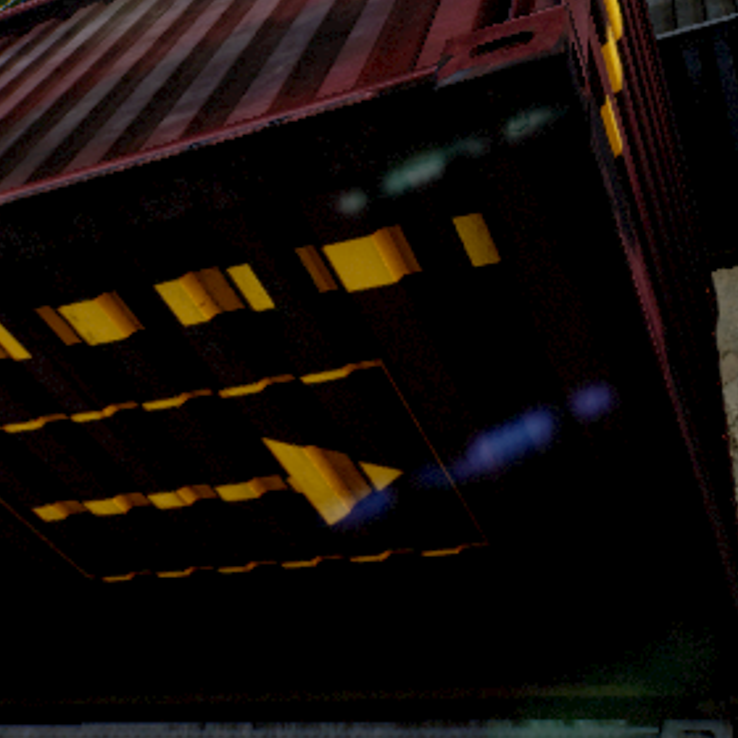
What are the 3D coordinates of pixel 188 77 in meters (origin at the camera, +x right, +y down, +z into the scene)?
(-0.62, -1.02, 2.92)

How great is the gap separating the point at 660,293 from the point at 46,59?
310cm

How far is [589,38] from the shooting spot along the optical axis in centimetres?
204

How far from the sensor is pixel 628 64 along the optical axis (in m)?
2.79

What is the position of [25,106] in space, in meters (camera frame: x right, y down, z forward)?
(-1.39, -1.09, 3.52)

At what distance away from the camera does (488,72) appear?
65.2 inches

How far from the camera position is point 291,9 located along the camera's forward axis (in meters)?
3.03

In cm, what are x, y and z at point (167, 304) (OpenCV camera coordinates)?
(-56, -20, 246)

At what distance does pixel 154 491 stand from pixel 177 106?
139 cm

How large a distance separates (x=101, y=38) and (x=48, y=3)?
92 centimetres

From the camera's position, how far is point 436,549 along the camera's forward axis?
3.11m

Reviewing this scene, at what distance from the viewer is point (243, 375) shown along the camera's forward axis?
262cm

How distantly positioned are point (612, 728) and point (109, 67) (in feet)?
11.4

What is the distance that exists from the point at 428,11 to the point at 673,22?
22.5ft

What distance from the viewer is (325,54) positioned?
253 centimetres

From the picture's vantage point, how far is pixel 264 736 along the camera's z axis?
4.44 metres

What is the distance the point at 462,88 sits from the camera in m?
1.69

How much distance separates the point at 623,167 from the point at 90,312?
1594mm
